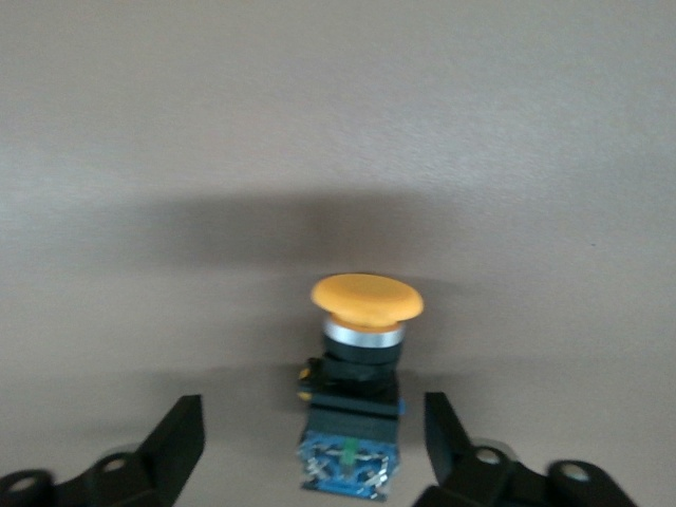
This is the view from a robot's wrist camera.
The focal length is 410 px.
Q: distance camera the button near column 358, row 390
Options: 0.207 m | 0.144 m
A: 0.144 m
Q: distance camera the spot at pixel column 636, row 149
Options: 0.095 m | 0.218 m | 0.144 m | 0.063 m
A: 0.144 m
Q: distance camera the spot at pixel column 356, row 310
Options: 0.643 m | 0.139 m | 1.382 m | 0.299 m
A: 0.139 m
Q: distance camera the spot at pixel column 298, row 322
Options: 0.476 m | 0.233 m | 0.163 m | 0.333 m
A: 0.163 m
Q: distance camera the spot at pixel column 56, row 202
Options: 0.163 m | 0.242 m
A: 0.163 m
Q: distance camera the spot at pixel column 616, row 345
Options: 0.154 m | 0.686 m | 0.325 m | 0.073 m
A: 0.154 m
